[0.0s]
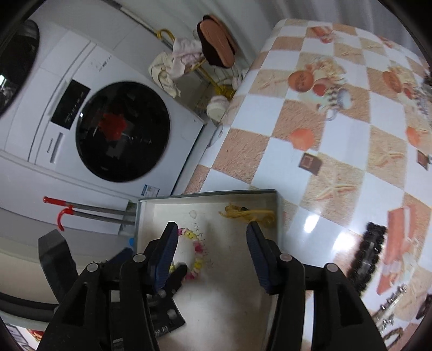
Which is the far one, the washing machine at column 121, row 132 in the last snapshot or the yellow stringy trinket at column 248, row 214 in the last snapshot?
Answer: the washing machine
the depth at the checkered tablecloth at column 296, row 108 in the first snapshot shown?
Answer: approx. 181 mm
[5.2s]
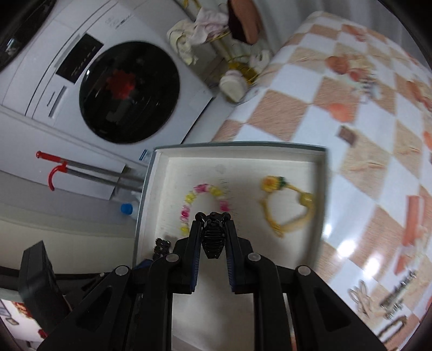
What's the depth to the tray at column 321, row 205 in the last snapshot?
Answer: approx. 129 mm
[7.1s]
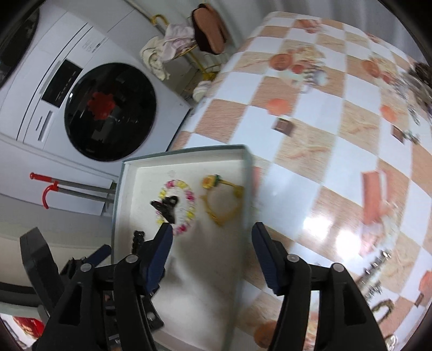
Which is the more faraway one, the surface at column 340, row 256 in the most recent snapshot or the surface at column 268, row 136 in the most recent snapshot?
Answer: the surface at column 268, row 136 in the most recent snapshot
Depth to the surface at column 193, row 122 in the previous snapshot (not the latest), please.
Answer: approx. 954 mm
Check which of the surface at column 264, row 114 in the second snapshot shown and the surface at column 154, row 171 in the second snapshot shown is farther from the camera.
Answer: the surface at column 154, row 171 in the second snapshot shown
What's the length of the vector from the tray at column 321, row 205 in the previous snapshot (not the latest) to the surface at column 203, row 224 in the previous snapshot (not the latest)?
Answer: approx. 109 mm
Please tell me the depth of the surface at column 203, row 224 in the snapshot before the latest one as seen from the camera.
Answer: approx. 121 mm
